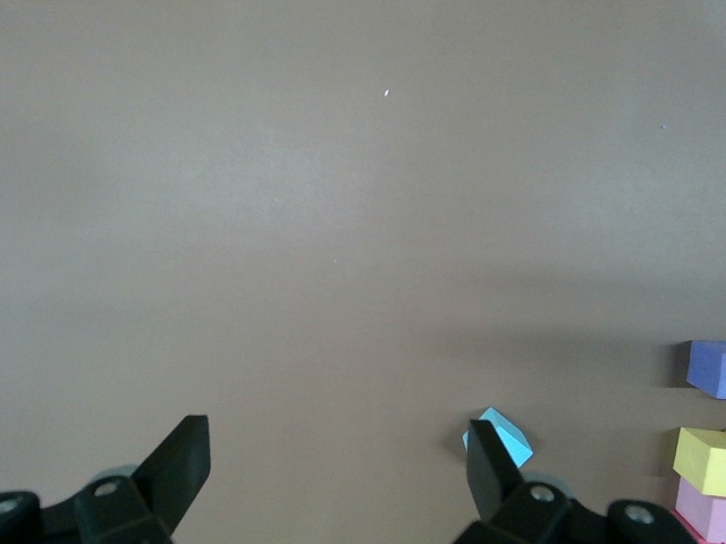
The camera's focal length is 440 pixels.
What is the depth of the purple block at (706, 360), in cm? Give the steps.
Physical size: about 6.5 cm
Edges: (706, 341), (706, 392)
Size in the image = 392 - 341 = 51 px
Distance from the camera = focal length * physical size / size in the image = 440 * 6.5 / 51 = 56.1 cm
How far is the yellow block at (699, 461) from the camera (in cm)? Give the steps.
Physical size: about 7.7 cm
Edges: (699, 430), (699, 491)
Size in the image = 491 - 430 = 61 px
Distance from the camera = focal length * physical size / size in the image = 440 * 7.7 / 61 = 55.5 cm
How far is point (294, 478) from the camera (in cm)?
66.7
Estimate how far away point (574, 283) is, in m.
0.60
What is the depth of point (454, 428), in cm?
63.5
